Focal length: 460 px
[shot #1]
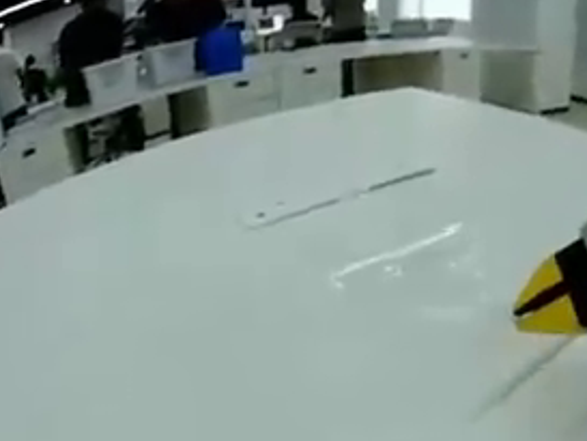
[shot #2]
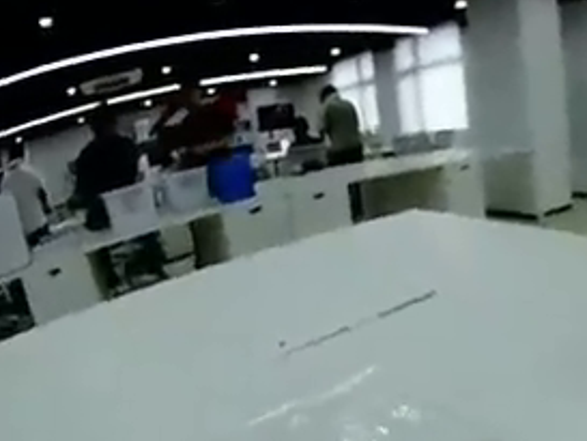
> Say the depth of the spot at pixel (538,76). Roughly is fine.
428 centimeters.
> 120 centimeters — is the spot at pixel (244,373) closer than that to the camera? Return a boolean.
True
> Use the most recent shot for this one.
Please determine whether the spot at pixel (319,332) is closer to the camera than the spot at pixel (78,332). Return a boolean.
True
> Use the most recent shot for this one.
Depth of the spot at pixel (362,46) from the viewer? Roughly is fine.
676 centimeters.
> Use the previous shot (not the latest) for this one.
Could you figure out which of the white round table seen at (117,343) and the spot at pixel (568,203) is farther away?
The spot at pixel (568,203).
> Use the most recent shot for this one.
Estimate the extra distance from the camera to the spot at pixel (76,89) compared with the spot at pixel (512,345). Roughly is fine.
541 centimeters.
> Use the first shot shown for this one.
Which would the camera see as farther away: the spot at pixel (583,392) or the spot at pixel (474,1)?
The spot at pixel (474,1).
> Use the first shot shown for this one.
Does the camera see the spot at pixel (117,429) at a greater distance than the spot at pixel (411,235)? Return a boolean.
False
